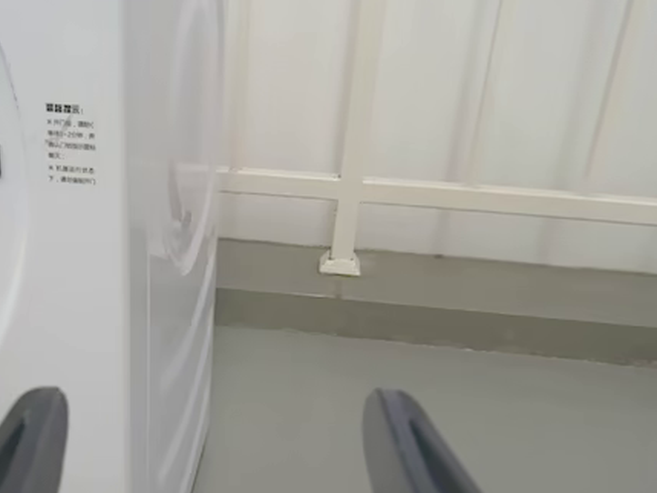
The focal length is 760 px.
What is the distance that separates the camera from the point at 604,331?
4.235 ft

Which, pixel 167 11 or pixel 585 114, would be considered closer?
pixel 167 11

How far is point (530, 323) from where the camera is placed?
129.2cm

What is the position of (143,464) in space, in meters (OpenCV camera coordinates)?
(-0.135, 0.160, 0.536)

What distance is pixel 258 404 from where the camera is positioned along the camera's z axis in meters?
1.059

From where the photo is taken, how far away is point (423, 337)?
1.306 metres

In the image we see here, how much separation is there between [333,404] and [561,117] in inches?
23.81

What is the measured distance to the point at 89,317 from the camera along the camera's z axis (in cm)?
44.8

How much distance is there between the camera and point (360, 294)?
130.2 cm

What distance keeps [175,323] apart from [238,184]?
68.7cm

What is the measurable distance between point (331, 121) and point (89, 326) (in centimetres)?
91.0

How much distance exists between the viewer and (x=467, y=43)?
4.178 feet

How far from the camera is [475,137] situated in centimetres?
130.4

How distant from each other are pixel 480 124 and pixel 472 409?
0.465m

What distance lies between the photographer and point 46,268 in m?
0.437

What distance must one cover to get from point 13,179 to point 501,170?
102.7 cm

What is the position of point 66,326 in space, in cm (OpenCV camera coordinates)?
(-16.2, 5.0, 45.1)

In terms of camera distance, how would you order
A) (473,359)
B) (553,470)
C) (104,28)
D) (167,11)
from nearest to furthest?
(104,28)
(167,11)
(553,470)
(473,359)

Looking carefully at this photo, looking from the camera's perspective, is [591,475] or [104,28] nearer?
[104,28]

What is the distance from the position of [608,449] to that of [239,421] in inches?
19.12

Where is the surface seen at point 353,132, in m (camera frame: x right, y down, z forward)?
(0.035, -0.183, 1.259)

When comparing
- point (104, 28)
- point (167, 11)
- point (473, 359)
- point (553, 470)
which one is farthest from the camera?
point (473, 359)

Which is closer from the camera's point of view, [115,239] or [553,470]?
[115,239]
